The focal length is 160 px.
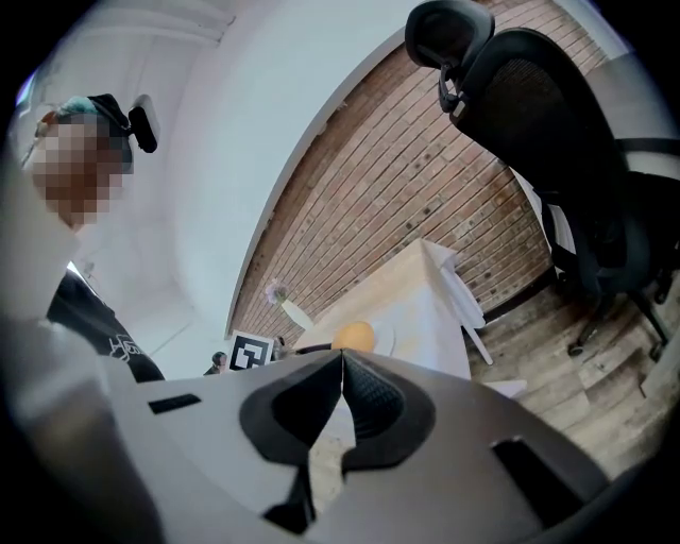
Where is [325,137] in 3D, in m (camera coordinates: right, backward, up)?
(-0.082, -0.678, 0.693)

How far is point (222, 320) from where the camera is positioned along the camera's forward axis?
6.821 feet

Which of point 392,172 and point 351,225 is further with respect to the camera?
point 351,225

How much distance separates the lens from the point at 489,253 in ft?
2.076

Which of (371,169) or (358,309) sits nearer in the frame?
(358,309)

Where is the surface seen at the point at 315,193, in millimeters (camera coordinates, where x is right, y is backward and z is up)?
(-150, -846, 445)

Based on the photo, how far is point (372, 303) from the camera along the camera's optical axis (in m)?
0.487

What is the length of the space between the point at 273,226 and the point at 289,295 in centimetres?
60.4

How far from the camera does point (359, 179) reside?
72.6 centimetres

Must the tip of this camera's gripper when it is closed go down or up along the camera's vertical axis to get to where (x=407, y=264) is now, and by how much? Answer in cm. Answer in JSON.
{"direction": "up", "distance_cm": 8.1}

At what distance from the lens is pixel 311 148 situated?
2.383 ft

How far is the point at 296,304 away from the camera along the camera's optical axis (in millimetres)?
1373

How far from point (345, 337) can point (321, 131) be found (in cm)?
92.8

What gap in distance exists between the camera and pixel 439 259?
1.962 feet

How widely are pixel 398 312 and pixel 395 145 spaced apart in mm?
726

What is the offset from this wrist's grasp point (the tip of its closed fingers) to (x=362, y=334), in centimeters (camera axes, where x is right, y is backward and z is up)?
(4.4, -16.3, -5.5)

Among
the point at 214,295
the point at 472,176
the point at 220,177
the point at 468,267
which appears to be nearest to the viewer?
the point at 472,176

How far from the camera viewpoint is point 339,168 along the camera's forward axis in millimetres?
735

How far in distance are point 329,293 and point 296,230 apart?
499 mm

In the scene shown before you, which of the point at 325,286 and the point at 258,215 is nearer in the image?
the point at 258,215

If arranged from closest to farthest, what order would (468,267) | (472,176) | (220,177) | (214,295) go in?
(472,176)
(468,267)
(220,177)
(214,295)

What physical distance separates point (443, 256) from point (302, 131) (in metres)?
0.840

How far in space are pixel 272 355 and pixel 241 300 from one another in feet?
6.343

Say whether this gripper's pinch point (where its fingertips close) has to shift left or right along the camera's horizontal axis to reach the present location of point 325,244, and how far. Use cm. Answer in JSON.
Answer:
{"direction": "left", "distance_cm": 9.1}

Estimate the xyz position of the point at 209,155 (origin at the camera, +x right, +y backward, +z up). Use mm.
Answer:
(-959, -814, 854)

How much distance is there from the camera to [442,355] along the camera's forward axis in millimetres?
178

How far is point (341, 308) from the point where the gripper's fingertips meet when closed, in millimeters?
626
